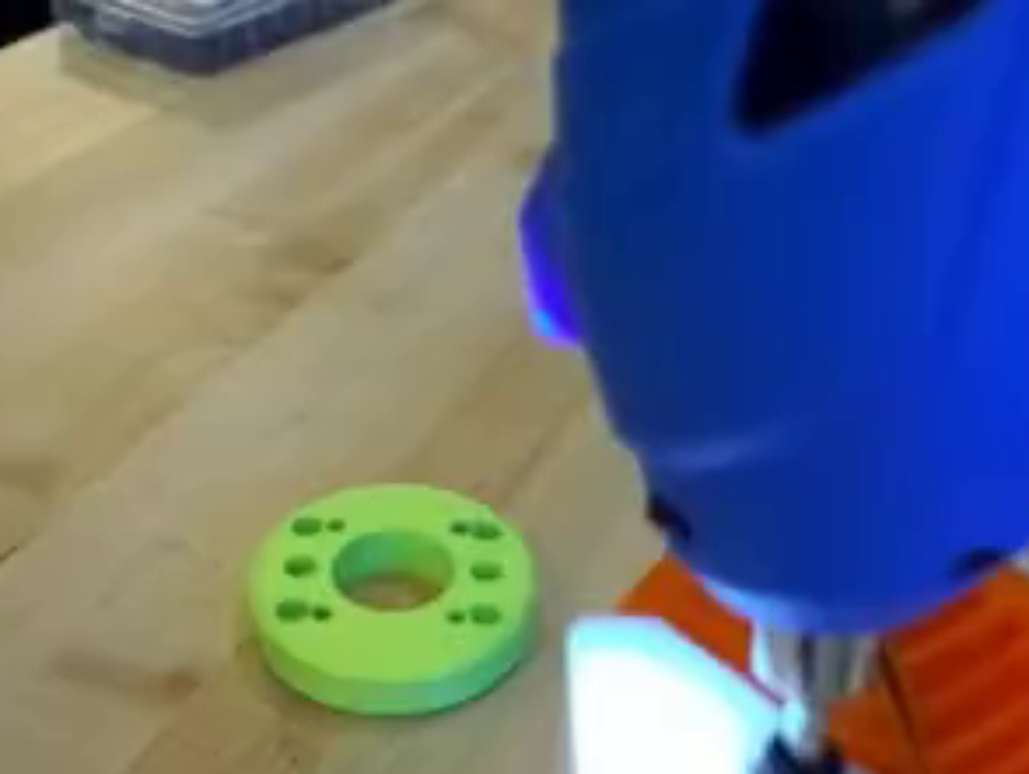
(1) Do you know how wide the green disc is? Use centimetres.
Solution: 8.5cm
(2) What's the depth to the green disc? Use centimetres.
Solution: 41.4cm
